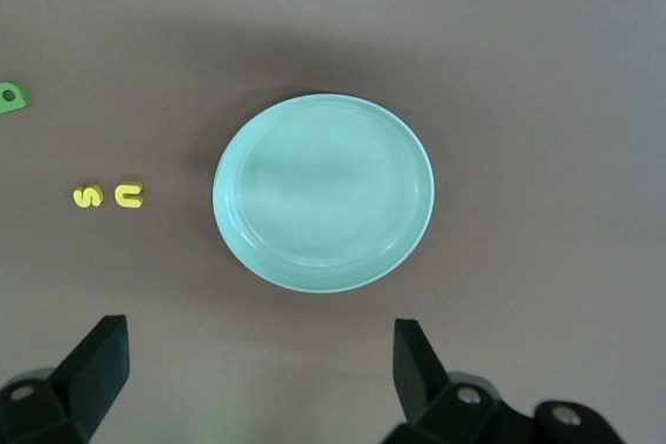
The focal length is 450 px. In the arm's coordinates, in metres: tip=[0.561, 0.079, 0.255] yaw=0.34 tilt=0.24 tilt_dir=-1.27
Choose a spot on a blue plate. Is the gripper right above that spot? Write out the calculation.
Blue plate: at (324, 184)
Where the gripper would land: (282, 132)
Offset right in the picture ≈ 0.038 m
Offset up in the picture ≈ -0.052 m
Picture right, in the arm's axes = (cos(yaw), sin(yaw)) = (cos(0.34), sin(0.34)) = (0.943, 0.333)
Picture up, in the arm's axes = (-sin(yaw), cos(yaw)) = (-0.333, 0.943)
Move = offset right × picture right + offset up × picture up = 0.038 × (0.943, 0.333) + (-0.052) × (-0.333, 0.943) = (0.053, -0.036) m
New position = tip + move = (0.561, 0.079) + (0.053, -0.036) = (0.614, 0.043) m
Distance to move = √(0.053² + (-0.036)²) = 0.064 m
Lined up (within 0.02 m)? 0.064 ≥ 0.02, so no
